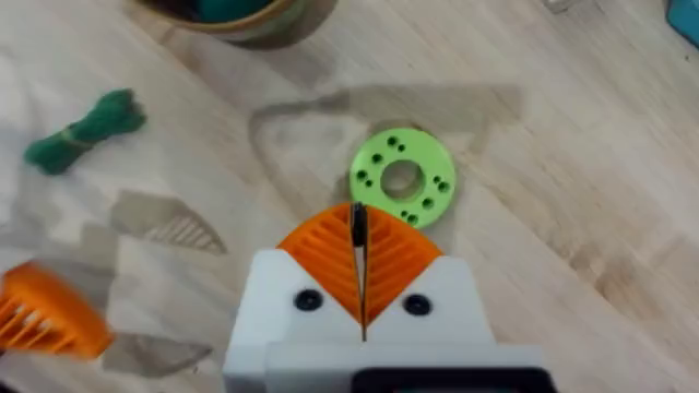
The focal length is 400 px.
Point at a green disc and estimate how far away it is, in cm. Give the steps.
Pixel: (397, 145)
Edge pixels: (358, 152), (454, 194)
Size in pixels = sqrt((454 - 358)**2 + (194 - 152)**2) = 105 px
Real size ~ 8.8 cm
Depth = focal length * real size / size in pixels = 400 * 8.8 / 105 = 33.5 cm
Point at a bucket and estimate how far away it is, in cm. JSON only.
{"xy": [236, 27], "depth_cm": 23.3}
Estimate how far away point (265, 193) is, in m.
0.35
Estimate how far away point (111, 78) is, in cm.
32.9
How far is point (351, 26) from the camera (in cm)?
32.4
